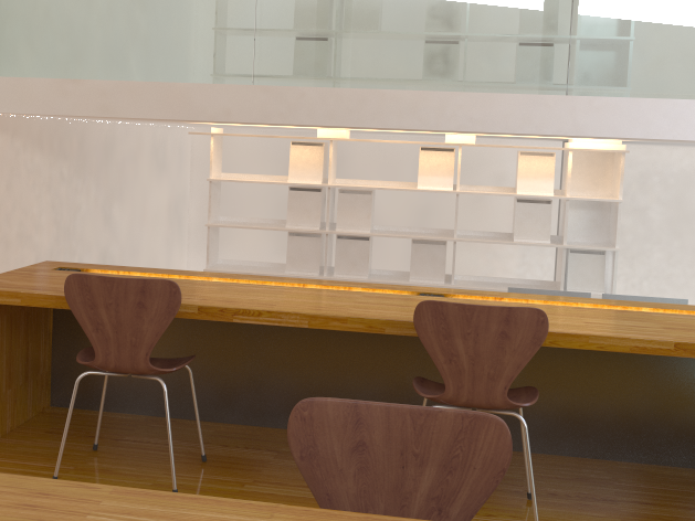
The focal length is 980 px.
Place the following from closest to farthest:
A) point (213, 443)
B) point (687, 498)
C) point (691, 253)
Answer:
point (687, 498) → point (213, 443) → point (691, 253)

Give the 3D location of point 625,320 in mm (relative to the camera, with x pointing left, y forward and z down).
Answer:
(-911, 3305, 195)

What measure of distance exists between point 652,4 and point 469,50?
102 centimetres

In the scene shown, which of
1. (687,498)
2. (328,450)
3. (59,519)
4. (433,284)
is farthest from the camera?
(433,284)

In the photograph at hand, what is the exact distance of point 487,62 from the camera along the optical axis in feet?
18.5

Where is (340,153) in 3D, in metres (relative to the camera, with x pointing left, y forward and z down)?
(0.08, 11.04, -1.20)

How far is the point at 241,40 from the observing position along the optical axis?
5.77 metres

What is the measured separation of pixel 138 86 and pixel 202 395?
2.50m

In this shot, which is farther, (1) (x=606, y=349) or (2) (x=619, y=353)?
(2) (x=619, y=353)

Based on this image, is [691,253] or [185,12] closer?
[185,12]

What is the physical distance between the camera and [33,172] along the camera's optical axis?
23.1 ft

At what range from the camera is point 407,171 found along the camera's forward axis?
10974 mm

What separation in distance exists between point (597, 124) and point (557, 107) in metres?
0.23

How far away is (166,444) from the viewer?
3647mm

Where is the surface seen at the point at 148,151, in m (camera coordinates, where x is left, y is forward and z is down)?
(1.99, 9.67, -1.09)

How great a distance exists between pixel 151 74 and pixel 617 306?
337cm

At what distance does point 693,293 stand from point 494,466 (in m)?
9.69

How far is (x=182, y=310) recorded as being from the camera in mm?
3170

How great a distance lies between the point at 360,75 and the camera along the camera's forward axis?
5.72 m

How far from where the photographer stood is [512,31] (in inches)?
220

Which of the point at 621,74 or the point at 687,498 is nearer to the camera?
the point at 687,498

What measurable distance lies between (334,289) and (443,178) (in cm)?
340

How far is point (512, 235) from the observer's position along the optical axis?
279 inches
